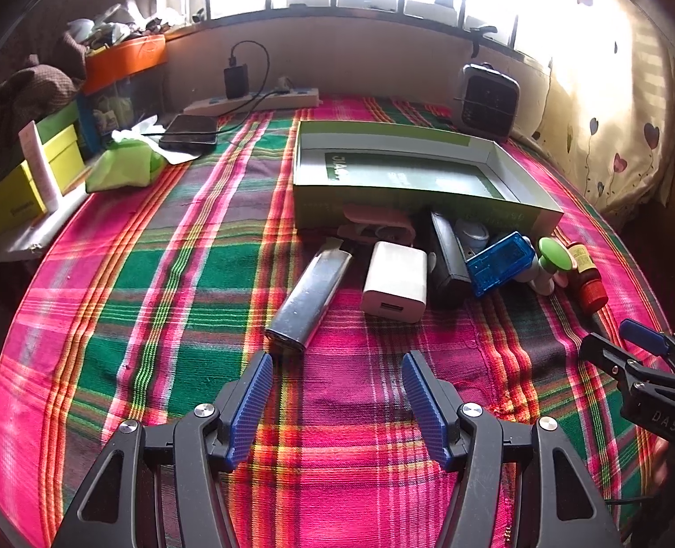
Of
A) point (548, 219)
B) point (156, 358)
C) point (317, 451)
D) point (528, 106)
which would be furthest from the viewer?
point (528, 106)

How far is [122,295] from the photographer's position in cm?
14.6

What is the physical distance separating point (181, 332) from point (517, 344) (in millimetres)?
197

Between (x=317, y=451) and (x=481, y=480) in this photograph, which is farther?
(x=317, y=451)

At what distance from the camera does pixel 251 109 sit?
1.226 feet

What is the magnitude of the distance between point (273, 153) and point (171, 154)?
119mm

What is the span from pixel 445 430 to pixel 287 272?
12.6 cm

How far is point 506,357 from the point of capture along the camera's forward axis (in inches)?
5.04

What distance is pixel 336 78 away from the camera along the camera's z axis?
48.8 centimetres

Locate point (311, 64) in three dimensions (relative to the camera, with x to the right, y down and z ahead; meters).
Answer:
(-0.054, -0.452, 0.462)

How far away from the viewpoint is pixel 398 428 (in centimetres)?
10.8

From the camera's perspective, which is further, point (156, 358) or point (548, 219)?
point (548, 219)

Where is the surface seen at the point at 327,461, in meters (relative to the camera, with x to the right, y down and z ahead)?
(-0.004, 0.079, 0.096)

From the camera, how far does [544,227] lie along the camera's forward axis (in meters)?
0.20

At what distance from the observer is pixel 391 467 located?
95mm

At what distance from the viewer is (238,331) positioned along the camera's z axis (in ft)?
0.45

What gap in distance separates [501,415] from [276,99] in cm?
52.1

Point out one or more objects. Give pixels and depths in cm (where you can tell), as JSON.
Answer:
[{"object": "blue clear case", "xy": [500, 263]}, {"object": "red-capped jar", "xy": [587, 278]}, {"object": "silver power bank", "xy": [309, 294], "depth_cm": 14.3}, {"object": "green pouch", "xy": [127, 166], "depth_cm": 20.9}, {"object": "small heater", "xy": [487, 99], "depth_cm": 34.3}, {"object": "phone", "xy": [188, 132]}]
